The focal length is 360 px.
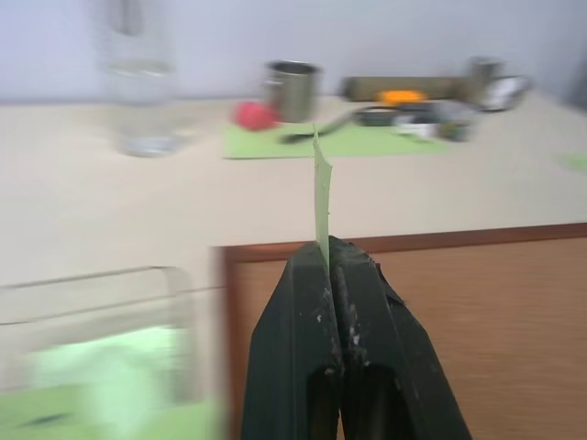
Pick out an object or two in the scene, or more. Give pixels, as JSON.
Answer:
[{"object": "green note", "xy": [321, 197]}, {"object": "clear box", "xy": [102, 321]}]

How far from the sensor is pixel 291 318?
0.065 metres

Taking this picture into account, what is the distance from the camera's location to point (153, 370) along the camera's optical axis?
205mm

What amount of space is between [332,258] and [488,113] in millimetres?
688

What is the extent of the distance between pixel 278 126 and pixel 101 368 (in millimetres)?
396

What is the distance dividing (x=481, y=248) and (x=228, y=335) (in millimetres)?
226

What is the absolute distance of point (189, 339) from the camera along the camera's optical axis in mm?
225

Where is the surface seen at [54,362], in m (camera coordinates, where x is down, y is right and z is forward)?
(0.082, -0.138, 0.205)

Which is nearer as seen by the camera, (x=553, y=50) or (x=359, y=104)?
(x=359, y=104)

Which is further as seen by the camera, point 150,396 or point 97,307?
point 97,307

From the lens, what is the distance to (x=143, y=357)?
0.695ft

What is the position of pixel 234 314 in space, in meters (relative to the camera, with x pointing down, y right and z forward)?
(0.063, -0.040, 0.243)

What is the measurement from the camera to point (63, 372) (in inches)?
7.85

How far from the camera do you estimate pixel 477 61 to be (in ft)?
2.069

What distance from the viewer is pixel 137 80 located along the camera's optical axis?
1.211ft

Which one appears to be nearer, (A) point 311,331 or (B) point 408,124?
(A) point 311,331

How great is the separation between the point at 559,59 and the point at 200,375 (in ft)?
3.232

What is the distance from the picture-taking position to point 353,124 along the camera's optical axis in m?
0.549
